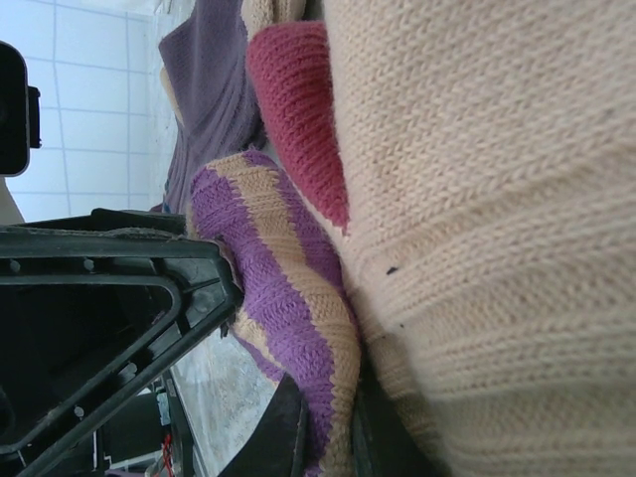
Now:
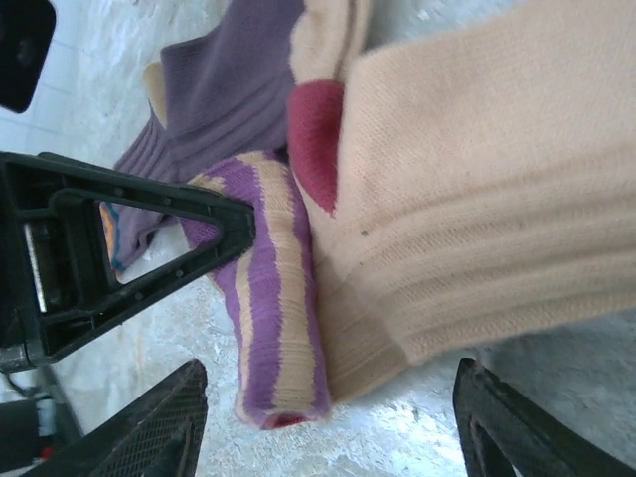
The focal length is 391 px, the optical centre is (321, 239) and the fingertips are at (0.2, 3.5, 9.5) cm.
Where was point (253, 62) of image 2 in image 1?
[229, 27]
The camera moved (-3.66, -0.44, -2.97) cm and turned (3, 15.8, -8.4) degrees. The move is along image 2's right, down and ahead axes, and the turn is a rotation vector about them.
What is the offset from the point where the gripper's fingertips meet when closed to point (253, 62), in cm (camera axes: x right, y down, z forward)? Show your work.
In image 1: (229, 27)
Lens distortion: small
Without the rotation = (229, 27) rotated by (-3, -15.8, 8.4) degrees = (144, 14)
Disparity in x = 144 - 253 = -109 px
Pixels from centre = 144 - 321 = -177 px
Depth = (focal length * move right - pixels from centre * move ahead) / disparity = (391 * (-3.66) - (-177) * (-2.97)) / (-109) = (-1431.06 - 525.69) / (-109) = -1956.75 / (-109) = 18.0 cm
Right of the camera = (x - centre x) * depth / focal length = (253 - 321) * 18.0 / 391 = -3.1 cm
Down from the camera = (y - centre y) * depth / focal length = (62 - 239) * 18.0 / 391 = -8.1 cm
Offset = (right, down, depth) - fingertips = (-3.1, -8.1, 18.0) - (0.2, 3.5, 9.5) = (-3.3, -11.6, 8.5) cm
Between the fingers? no
